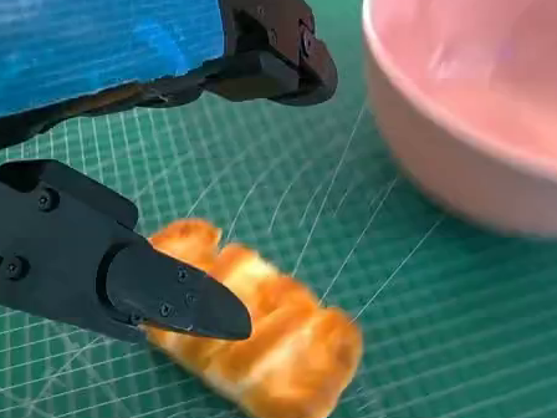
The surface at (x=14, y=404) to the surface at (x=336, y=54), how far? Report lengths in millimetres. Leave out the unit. 306
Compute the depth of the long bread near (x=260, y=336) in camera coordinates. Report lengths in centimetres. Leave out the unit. 19.1
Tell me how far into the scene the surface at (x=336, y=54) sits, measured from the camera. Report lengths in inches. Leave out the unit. 14.5
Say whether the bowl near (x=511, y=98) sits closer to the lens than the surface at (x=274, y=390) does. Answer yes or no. no
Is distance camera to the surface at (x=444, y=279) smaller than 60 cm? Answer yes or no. yes
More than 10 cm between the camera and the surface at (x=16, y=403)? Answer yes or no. yes
